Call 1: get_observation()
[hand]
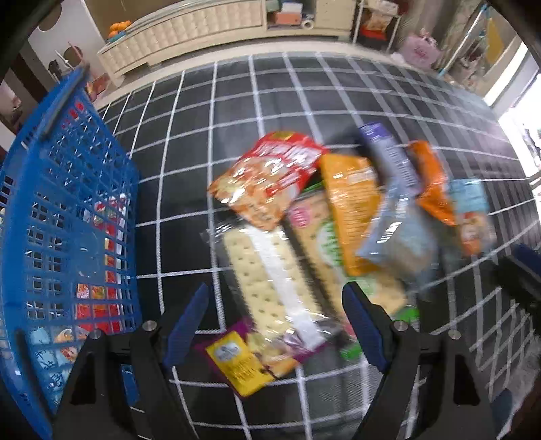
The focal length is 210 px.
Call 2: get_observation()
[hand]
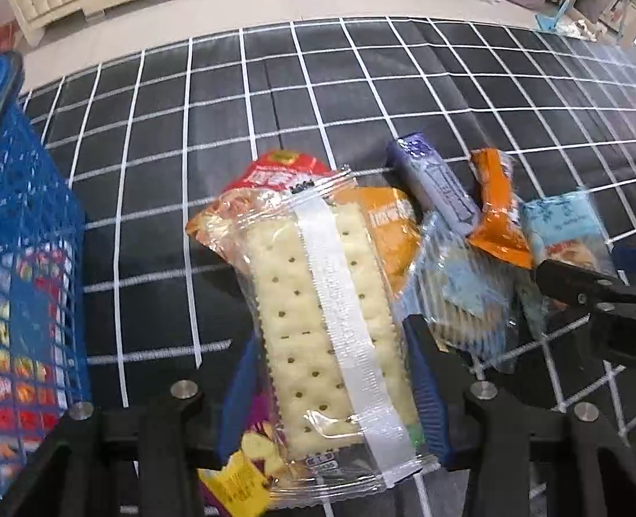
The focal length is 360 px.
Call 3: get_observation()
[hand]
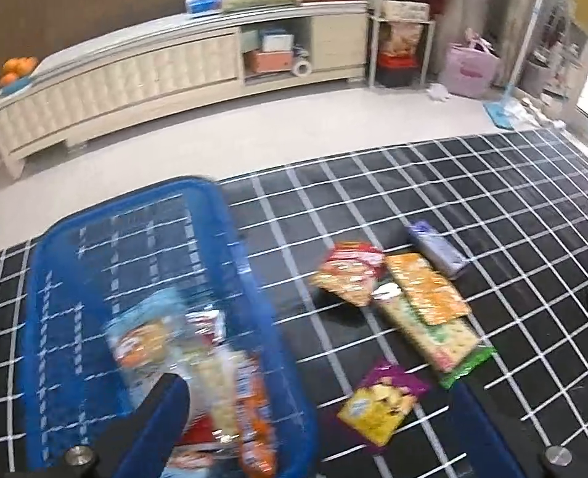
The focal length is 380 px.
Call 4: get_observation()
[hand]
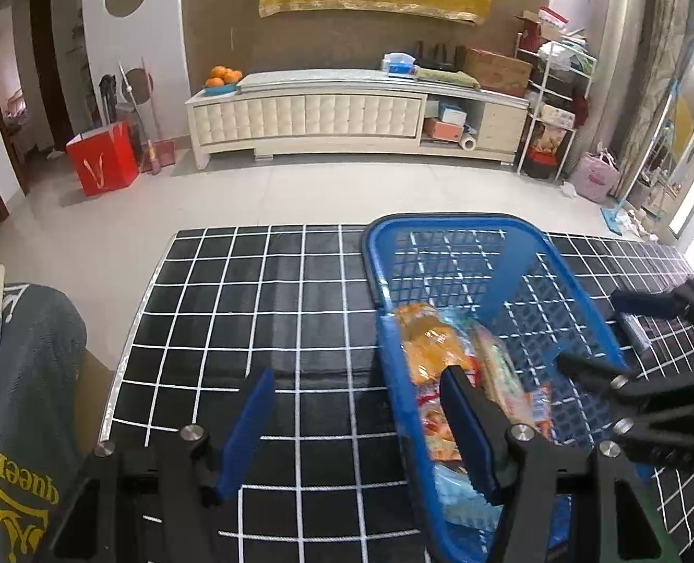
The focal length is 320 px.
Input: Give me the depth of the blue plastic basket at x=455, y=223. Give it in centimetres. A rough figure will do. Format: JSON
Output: {"value_cm": 27}
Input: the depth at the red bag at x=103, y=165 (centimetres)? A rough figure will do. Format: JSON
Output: {"value_cm": 124}
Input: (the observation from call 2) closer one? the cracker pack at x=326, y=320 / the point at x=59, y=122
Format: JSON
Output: {"value": "cracker pack at x=326, y=320"}
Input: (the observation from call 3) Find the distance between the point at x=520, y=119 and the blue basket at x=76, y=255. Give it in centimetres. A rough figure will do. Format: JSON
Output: {"value_cm": 185}
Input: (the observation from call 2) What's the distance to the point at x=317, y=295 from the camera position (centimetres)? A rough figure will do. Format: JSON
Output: {"value_cm": 11}
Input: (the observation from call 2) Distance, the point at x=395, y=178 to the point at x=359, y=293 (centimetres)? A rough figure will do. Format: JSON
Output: {"value_cm": 14}
